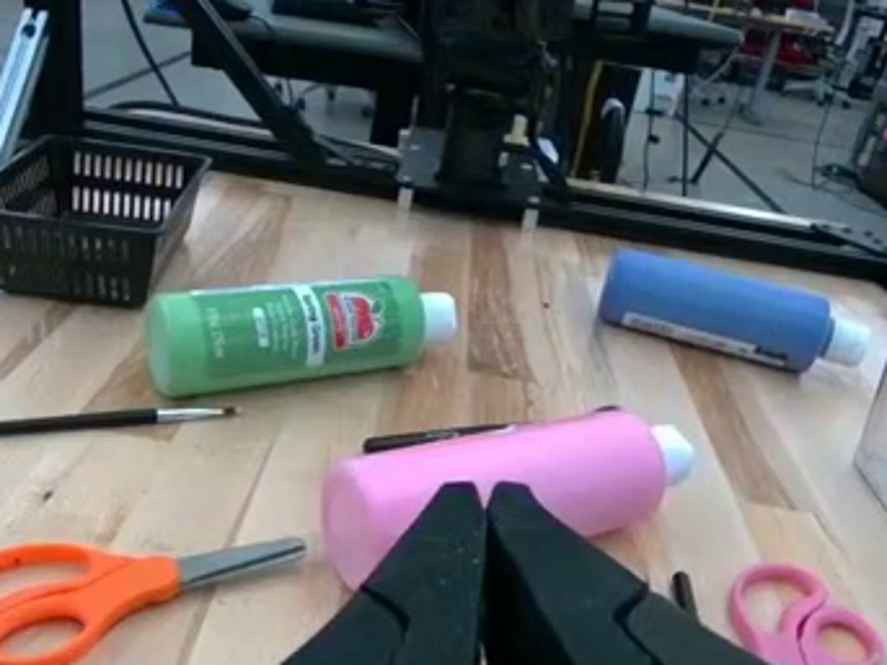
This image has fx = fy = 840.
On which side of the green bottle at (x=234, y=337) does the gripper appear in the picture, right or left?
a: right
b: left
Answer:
a
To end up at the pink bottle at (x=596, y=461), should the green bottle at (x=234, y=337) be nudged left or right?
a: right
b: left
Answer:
a
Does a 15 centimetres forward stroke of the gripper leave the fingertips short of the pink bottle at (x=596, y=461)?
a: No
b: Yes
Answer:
b
